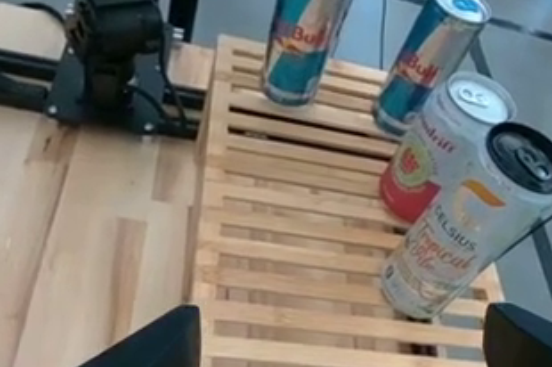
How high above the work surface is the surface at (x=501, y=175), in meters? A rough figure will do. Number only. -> 0.32
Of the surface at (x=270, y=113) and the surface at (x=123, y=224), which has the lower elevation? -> surface at (x=123, y=224)
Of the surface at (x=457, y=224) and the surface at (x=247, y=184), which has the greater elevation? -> surface at (x=457, y=224)
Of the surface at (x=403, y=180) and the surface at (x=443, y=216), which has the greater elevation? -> surface at (x=443, y=216)
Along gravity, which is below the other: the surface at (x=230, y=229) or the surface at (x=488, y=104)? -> surface at (x=230, y=229)
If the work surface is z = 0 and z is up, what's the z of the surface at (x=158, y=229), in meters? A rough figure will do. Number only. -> 0.00
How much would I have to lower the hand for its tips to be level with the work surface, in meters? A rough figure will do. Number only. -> 0.43
